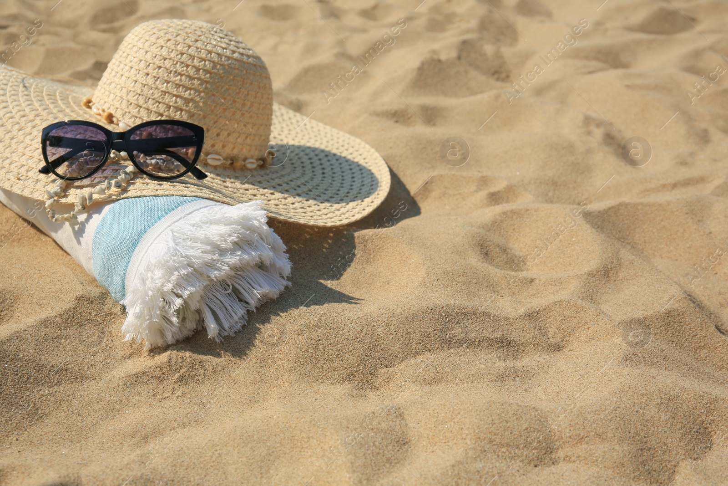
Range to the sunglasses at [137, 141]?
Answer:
roughly 66.1 cm
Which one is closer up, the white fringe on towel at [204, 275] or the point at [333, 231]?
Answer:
the white fringe on towel at [204, 275]
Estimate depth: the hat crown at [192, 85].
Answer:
roughly 71.1 cm
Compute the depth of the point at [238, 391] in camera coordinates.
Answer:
roughly 58.3 cm
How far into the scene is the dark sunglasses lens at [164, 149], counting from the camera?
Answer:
roughly 67.0 cm
